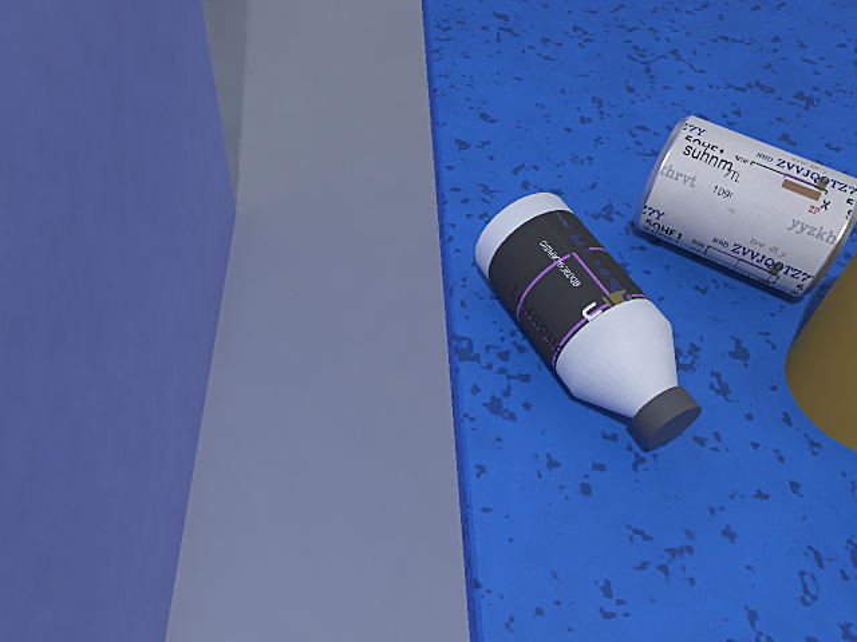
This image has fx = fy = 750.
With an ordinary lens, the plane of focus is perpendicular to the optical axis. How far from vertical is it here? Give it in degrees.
51
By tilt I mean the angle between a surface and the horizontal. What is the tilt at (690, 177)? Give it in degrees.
48
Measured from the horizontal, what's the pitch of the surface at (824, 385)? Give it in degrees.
88
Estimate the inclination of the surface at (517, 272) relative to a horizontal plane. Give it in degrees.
62
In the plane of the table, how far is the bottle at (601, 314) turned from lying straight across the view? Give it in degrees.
63
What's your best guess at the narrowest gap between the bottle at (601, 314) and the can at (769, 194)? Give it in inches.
1.8
